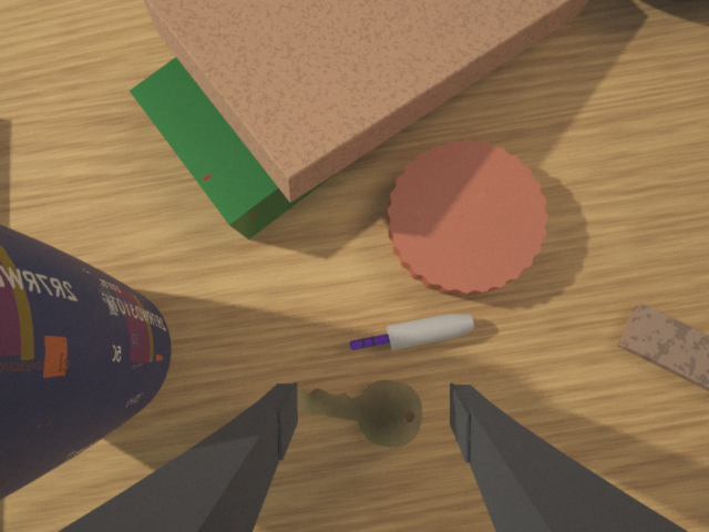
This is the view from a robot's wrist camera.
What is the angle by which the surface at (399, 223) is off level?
0°.

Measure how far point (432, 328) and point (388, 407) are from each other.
3.2 centimetres.

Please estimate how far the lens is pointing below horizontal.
80°.

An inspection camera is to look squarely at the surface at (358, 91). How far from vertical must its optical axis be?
11°.

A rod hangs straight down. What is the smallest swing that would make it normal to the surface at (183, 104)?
0°.

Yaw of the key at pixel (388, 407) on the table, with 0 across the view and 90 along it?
9°.

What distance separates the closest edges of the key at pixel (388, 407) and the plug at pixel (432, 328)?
1.0 centimetres.

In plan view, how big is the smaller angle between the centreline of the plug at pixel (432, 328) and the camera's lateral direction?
11°.

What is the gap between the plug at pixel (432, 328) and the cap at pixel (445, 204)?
0.7 centimetres.

